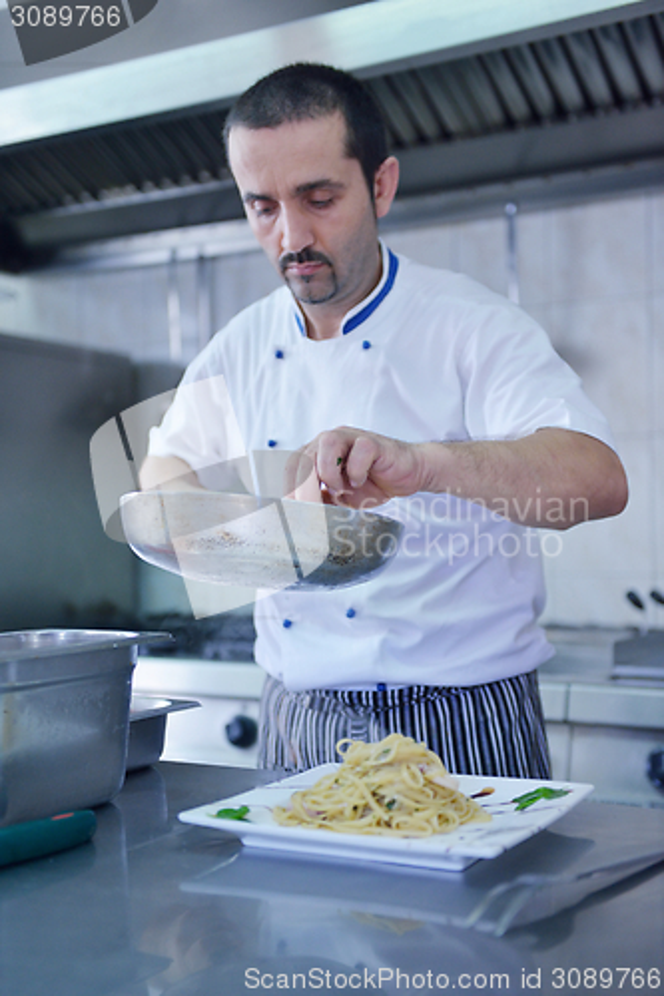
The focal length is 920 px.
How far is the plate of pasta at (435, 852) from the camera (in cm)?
82.3
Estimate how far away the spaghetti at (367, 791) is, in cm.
83.8
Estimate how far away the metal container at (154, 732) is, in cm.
112.4
